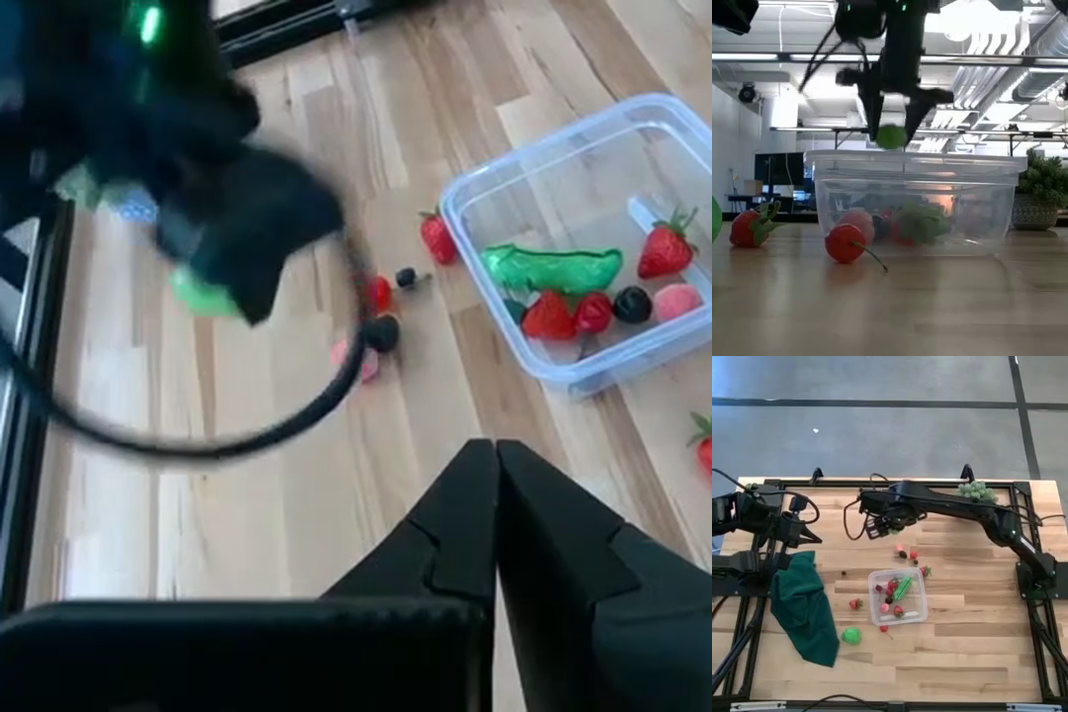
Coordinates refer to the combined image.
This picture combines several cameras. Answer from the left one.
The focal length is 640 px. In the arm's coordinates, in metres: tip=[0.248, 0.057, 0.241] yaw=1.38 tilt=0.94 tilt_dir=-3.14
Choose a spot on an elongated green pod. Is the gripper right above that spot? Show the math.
Elongated green pod: at (554, 266)
Going straight down, the gripper lands at: (596, 664)
Error right in the picture ≈ 0.002 m
Error up in the picture ≈ 0.236 m
Picture right, in the arm's axes = (cos(yaw), sin(yaw)) = (cos(1.38), sin(1.38)) = (0.190, 0.982)
Picture up, in the arm's axes = (-sin(yaw), cos(yaw)) = (-0.982, 0.190)
Move = error right × picture right + error up × picture up = 0.002 × (0.190, 0.982) + 0.236 × (-0.982, 0.190) = (-0.231, 0.047) m
New position = tip + move = (0.248, 0.057) + (-0.231, 0.047) = (0.017, 0.104) m
Distance to move = √((-0.231)² + 0.047²) = 0.236 m
Lined up (within 0.02 m)? 0.236 ≥ 0.02, so no
